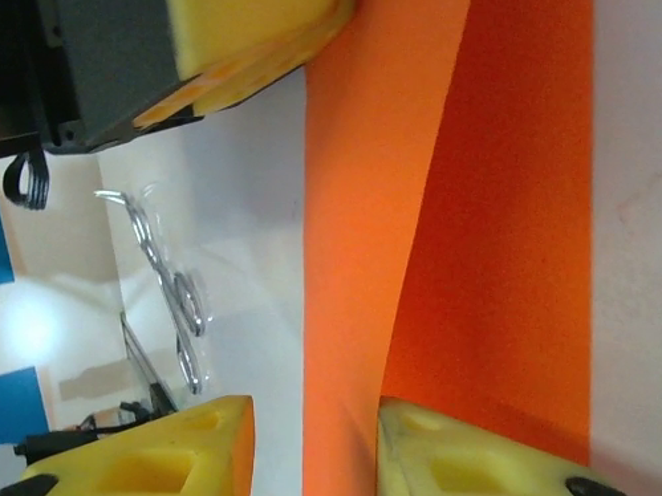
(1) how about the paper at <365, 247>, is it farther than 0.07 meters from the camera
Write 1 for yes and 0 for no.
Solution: 1
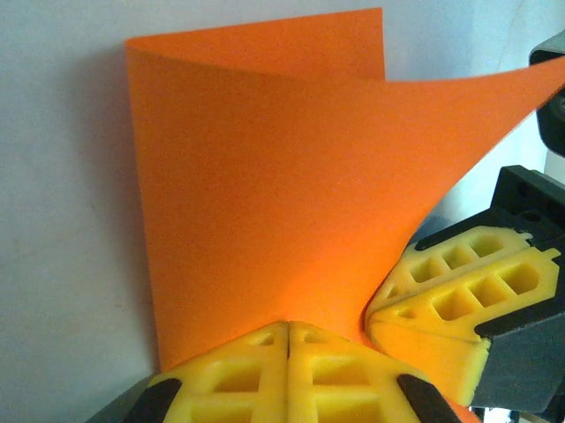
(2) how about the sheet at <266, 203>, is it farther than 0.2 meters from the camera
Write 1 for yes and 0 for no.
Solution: 0
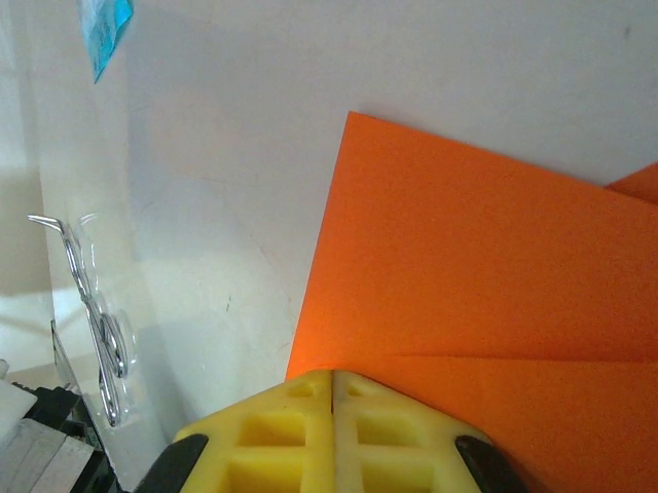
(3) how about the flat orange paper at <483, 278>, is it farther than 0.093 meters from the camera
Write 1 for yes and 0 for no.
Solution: 0
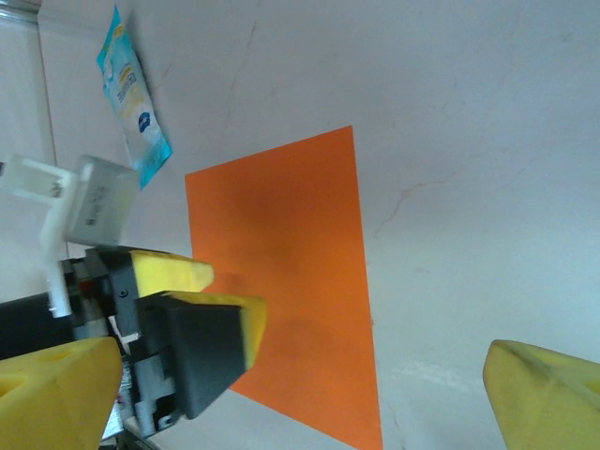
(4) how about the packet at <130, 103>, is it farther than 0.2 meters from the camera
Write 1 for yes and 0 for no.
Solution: 1
